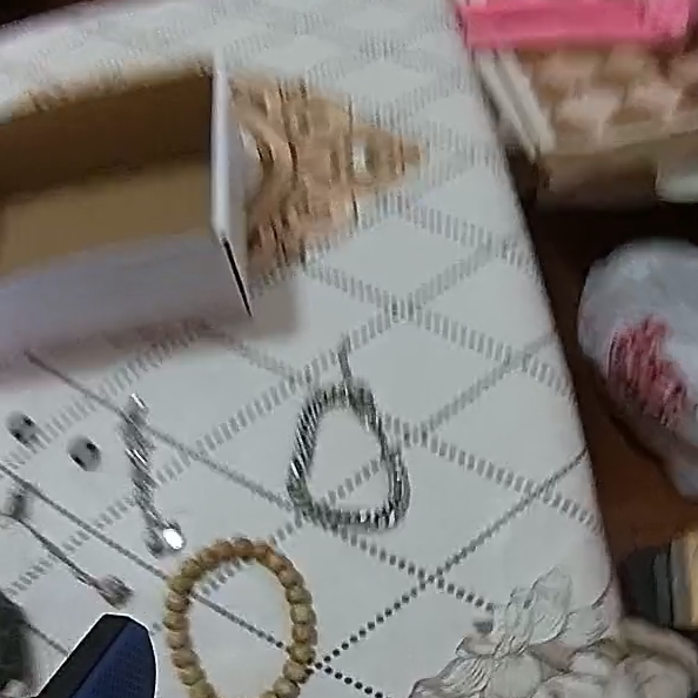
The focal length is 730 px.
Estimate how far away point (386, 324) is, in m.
0.366
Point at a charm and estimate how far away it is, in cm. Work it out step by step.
Position in the image: (348, 393)
Edges: (288, 472), (382, 427)
Span in the image = √((382 − 288)² + (472 − 427)²) = 104 px
Physical span ≈ 5.0 cm
Depth = focal length × physical span / span in the image = 730 × 5.0 / 104 = 35.1 cm
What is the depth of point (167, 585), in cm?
30.9
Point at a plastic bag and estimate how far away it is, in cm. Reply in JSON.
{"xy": [695, 355], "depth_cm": 68.0}
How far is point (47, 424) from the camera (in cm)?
33.1
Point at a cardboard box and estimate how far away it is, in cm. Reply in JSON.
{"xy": [74, 217], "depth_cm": 37.5}
